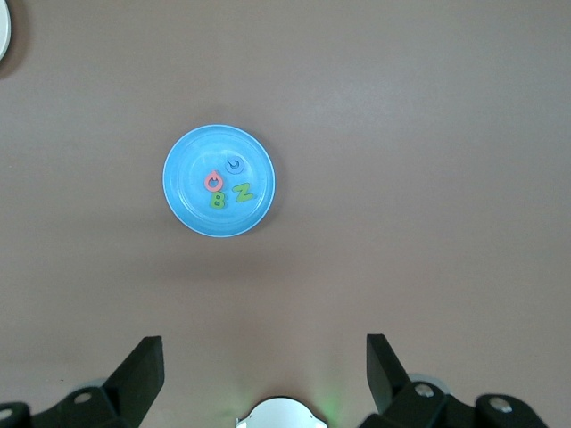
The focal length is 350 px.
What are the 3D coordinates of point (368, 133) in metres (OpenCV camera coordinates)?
(0.141, -0.145, 0.607)

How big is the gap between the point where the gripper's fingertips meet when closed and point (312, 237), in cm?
48.4

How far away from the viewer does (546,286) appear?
2.127 ft

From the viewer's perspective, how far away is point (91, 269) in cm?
66.7

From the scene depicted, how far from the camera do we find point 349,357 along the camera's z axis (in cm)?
68.7

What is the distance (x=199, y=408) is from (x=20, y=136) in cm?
63.5

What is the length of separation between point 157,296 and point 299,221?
315 mm

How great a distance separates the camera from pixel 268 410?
682 mm

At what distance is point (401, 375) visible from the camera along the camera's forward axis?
11.5 centimetres

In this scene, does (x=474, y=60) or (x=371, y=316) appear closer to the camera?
(x=474, y=60)

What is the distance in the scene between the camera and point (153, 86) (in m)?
0.601

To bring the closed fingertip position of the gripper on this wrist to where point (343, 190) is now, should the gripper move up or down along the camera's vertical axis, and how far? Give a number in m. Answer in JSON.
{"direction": "up", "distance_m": 0.105}

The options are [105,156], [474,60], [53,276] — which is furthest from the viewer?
[53,276]

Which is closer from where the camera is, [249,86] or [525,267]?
[249,86]

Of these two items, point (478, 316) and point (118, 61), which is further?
point (478, 316)

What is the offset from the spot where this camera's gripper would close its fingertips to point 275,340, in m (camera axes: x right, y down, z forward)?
(-0.014, 0.188, 0.520)

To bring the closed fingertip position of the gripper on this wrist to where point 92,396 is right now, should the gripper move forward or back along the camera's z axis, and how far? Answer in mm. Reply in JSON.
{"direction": "back", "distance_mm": 60}

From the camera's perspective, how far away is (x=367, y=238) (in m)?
0.641

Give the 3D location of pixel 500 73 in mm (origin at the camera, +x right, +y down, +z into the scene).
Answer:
(362, -242, 582)

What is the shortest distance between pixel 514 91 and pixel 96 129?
2.414 feet

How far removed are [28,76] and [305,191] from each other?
20.86 inches

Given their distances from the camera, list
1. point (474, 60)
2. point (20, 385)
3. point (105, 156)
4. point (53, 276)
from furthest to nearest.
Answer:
point (20, 385)
point (53, 276)
point (105, 156)
point (474, 60)

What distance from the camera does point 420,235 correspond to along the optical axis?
63.8 cm

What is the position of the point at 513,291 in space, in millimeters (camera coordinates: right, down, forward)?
(431, 144, 652)

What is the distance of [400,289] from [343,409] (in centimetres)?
28.4

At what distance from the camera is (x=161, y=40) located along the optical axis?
587mm

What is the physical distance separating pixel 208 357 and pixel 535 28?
0.836 m
